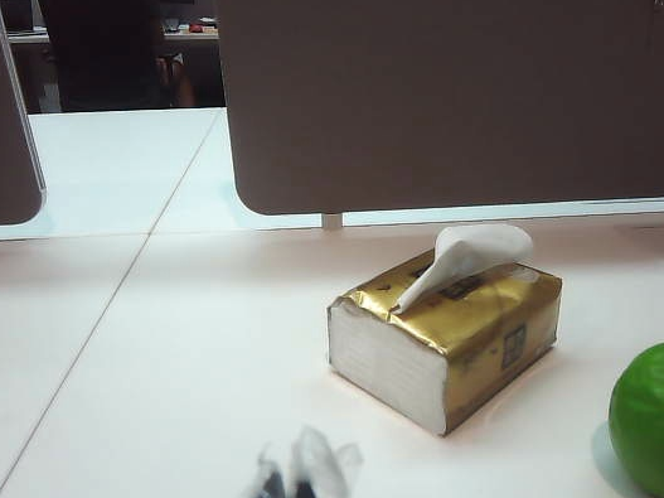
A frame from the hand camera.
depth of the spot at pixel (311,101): 56.4 cm
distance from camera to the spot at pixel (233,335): 44.4 cm
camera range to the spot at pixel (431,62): 55.7 cm
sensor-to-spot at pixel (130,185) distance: 79.4 cm
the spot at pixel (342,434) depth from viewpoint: 34.0 cm
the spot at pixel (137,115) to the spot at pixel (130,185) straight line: 48.6 cm
